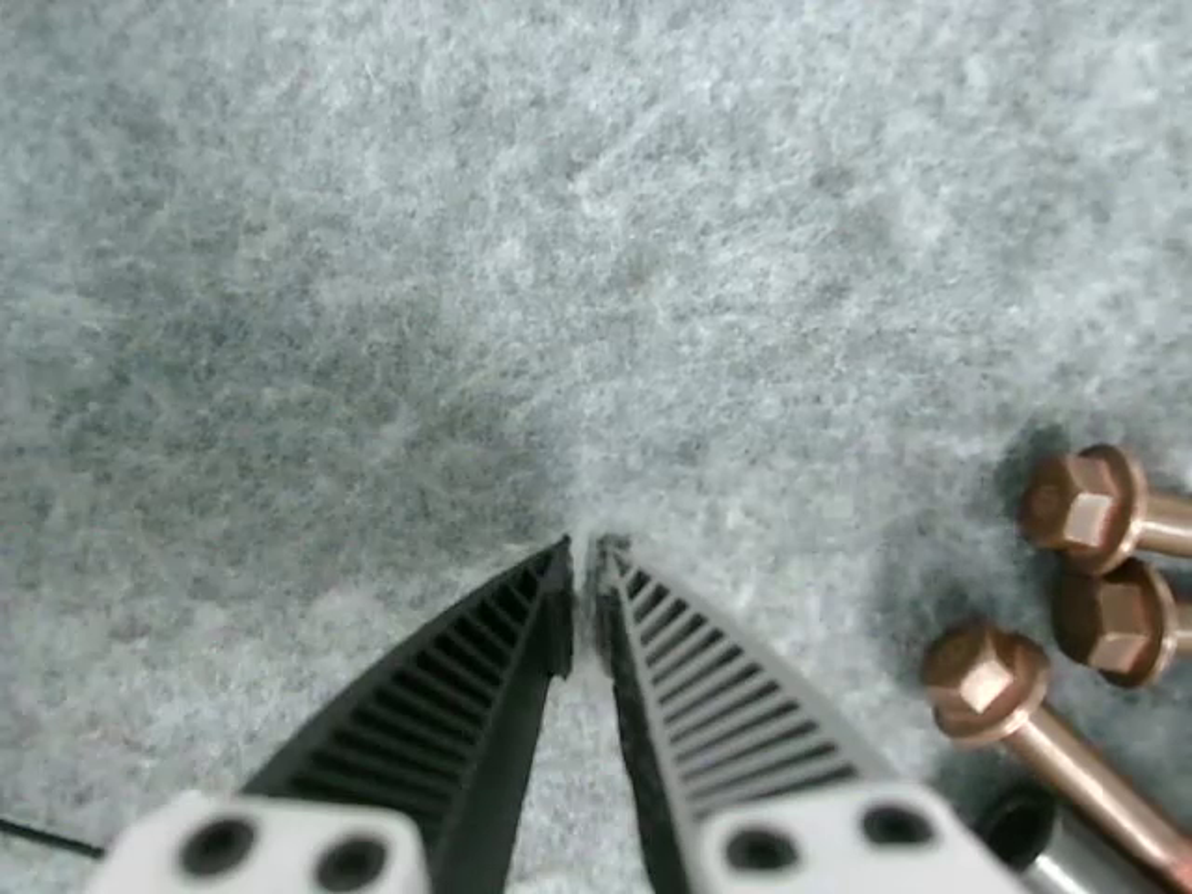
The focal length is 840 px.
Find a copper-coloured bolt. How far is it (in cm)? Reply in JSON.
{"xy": [1090, 507], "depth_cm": 12.6}
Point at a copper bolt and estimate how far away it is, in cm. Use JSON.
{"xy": [988, 675], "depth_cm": 12.9}
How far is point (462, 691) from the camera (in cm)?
9.9
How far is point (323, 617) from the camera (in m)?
0.145
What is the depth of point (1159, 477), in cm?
13.8
